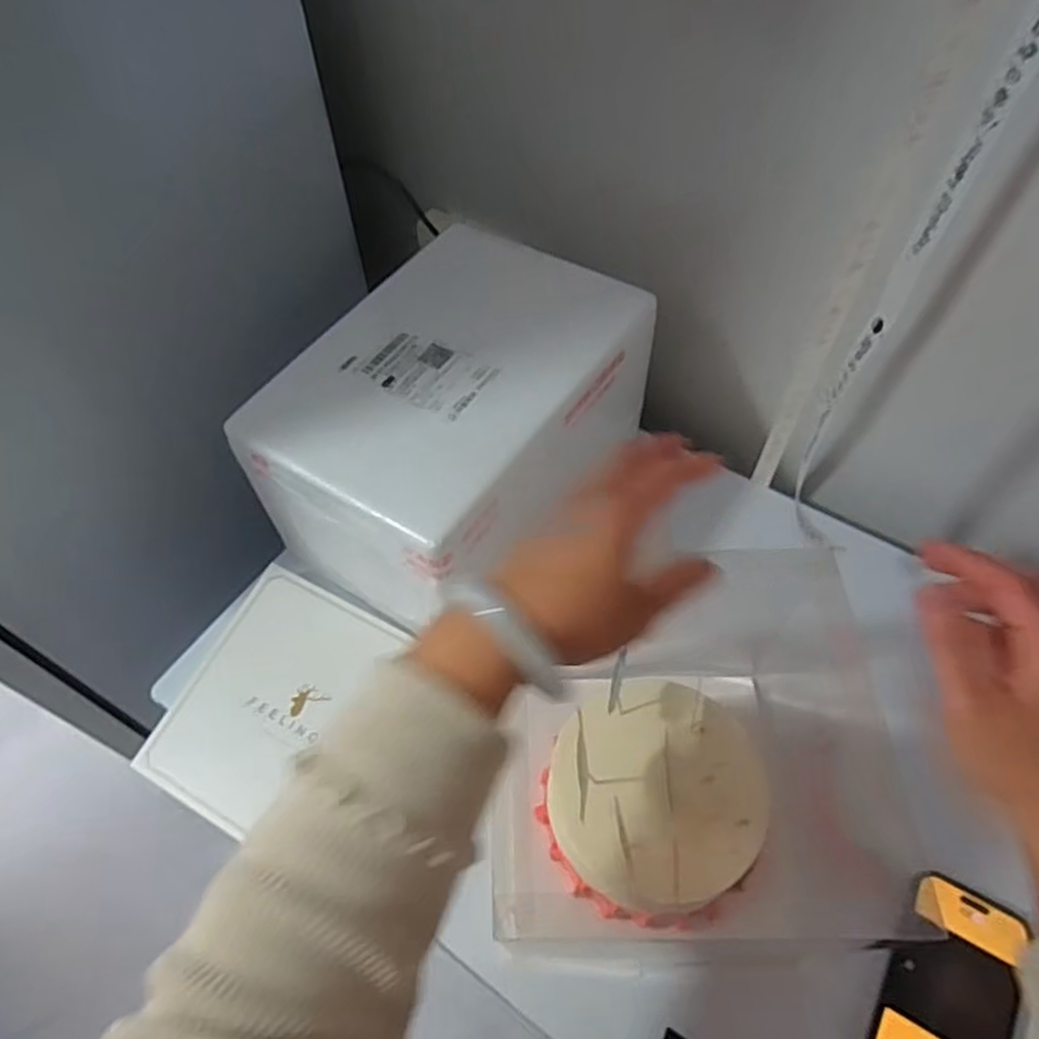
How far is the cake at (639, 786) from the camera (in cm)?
54.3
